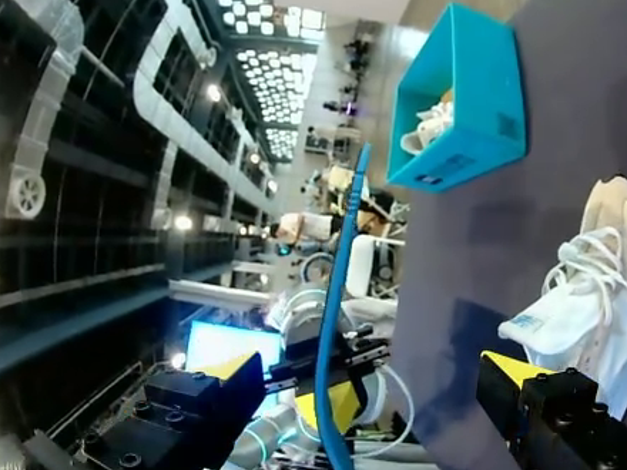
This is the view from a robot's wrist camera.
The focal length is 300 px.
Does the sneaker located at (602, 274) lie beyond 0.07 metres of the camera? yep
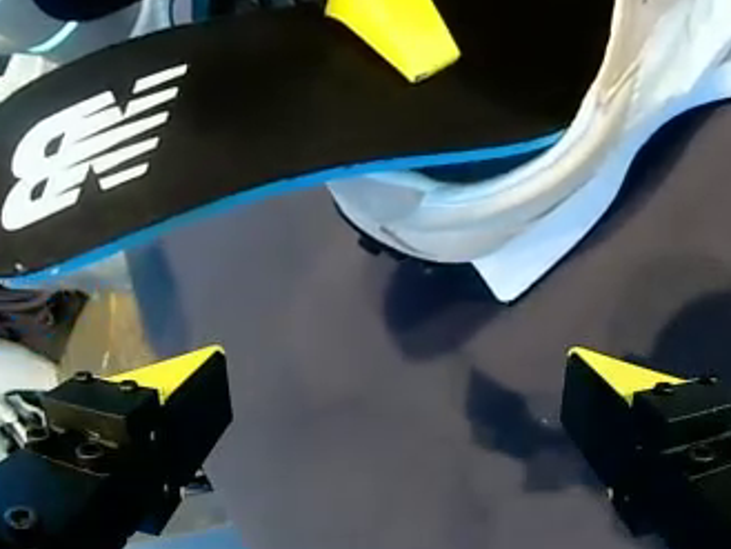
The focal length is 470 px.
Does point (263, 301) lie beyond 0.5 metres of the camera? nope
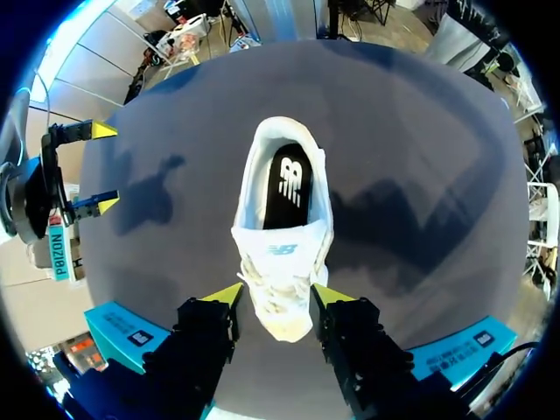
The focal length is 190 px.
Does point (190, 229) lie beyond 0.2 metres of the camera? yep
